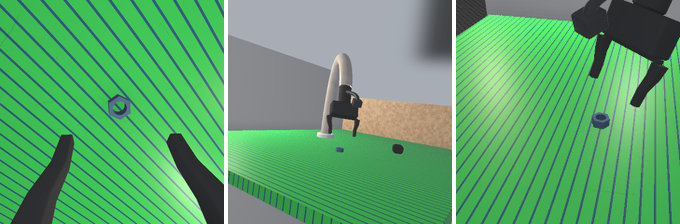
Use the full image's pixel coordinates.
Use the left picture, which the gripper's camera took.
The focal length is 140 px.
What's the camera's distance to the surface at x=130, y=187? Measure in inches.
8.9 in
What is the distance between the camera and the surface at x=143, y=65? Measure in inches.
6.6 in
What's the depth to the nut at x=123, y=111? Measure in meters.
0.175 m
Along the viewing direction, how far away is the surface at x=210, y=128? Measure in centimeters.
20.5 cm
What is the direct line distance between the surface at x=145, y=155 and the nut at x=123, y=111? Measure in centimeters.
8.1 cm
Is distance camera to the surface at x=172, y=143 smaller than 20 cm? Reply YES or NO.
YES
